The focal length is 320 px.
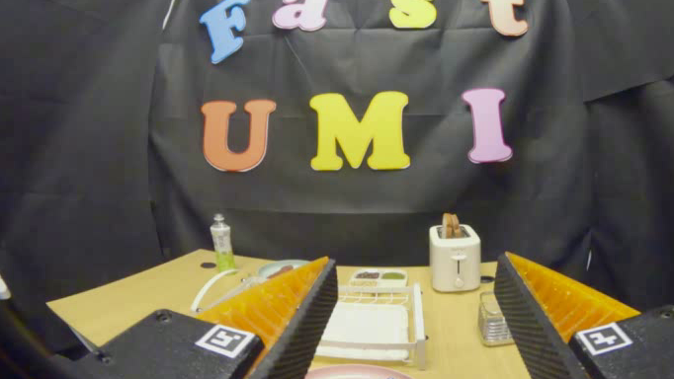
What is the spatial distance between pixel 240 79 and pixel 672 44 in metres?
1.50

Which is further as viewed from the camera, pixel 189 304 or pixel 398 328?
pixel 189 304

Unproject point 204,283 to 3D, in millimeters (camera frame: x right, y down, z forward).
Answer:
(-406, 328, 842)

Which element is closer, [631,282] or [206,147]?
[631,282]

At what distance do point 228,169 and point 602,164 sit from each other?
55.56 inches

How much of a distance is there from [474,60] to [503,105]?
22.7cm

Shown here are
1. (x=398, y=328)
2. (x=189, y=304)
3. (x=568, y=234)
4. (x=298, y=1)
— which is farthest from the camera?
(x=298, y=1)

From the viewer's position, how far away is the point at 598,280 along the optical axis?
34.08 inches

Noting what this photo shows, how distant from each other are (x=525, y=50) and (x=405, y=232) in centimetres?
91.7

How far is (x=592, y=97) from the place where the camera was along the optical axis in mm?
855

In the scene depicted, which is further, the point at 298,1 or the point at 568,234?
the point at 298,1

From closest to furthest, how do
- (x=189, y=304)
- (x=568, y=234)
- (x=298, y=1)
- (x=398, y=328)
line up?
(x=398, y=328) < (x=189, y=304) < (x=568, y=234) < (x=298, y=1)

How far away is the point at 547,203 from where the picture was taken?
3.225ft

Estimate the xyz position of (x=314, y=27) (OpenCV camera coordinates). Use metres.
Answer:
(-0.123, -0.716, 1.104)

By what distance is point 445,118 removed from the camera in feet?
3.46

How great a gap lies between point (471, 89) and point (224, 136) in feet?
3.18

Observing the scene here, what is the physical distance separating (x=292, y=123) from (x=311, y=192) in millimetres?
296

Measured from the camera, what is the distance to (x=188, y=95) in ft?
3.97

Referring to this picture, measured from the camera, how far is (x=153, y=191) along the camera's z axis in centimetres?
123.7

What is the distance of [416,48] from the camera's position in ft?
3.46

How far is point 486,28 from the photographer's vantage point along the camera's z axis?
0.99 meters

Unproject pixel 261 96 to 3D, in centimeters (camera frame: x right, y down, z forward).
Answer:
(-30.7, -39.3, 116.1)

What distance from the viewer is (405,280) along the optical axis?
0.85 metres
